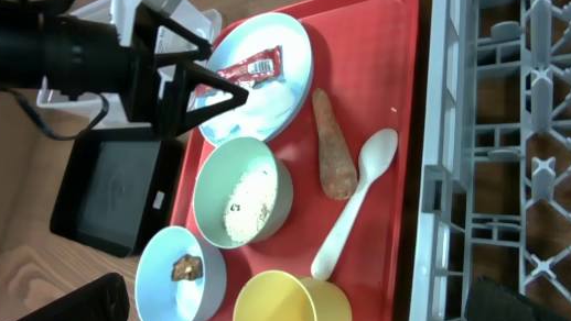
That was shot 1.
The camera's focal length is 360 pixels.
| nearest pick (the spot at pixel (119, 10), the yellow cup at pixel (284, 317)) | the spot at pixel (119, 10) |
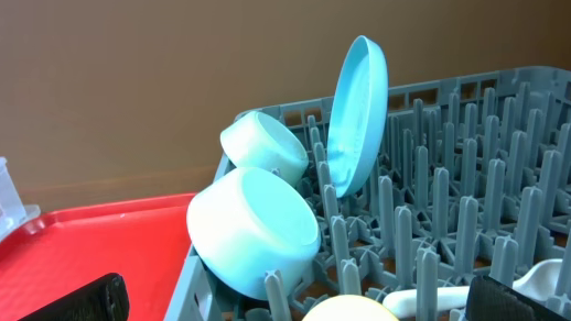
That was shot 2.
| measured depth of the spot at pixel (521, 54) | 549 mm |
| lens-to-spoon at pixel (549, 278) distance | 266 mm |
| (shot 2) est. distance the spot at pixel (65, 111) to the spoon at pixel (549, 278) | 705 mm |
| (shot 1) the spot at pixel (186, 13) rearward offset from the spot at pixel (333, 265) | 183 mm |
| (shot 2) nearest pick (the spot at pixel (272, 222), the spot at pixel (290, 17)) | the spot at pixel (272, 222) |
